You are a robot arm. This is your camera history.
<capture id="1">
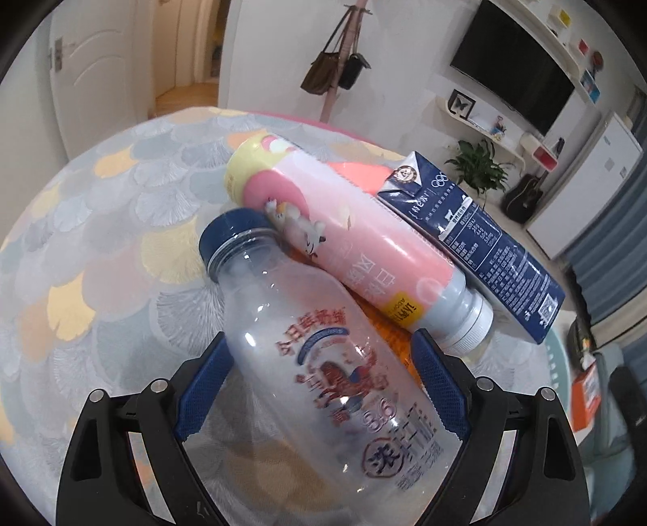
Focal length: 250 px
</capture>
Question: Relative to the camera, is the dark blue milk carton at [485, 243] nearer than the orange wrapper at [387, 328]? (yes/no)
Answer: yes

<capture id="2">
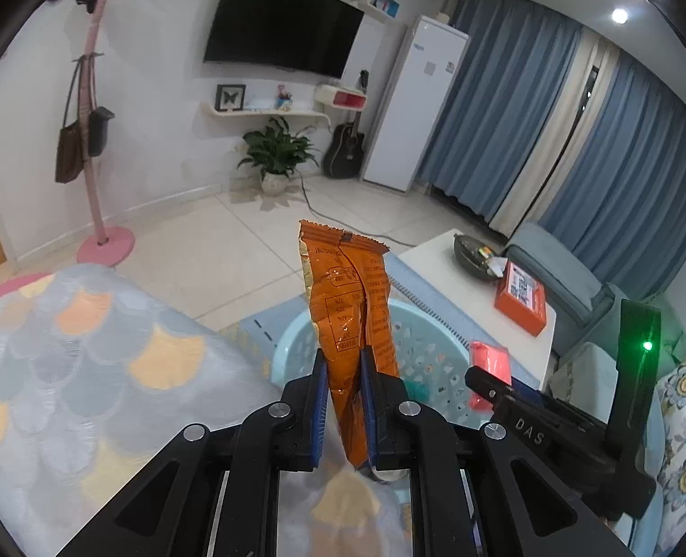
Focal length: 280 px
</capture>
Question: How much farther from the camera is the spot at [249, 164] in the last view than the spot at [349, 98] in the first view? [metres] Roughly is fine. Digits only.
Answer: 0.43

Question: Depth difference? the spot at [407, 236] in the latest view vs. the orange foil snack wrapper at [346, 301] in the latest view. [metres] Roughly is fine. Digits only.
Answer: 1.84

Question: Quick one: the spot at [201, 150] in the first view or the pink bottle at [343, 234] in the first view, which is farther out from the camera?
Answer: spot at [201, 150] in the first view

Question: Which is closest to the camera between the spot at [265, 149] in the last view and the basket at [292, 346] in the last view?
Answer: basket at [292, 346] in the last view

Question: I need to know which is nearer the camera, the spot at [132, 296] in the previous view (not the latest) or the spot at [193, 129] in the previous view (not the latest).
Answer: spot at [132, 296] in the previous view (not the latest)

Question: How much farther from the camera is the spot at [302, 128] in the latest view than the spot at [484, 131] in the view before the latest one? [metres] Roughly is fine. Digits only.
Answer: 0.56

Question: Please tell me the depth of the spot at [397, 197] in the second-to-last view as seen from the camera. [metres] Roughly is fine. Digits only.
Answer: 0.11

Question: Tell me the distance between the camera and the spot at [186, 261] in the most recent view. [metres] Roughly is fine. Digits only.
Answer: 1.20

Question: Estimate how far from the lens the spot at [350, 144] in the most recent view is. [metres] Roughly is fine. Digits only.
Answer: 2.27

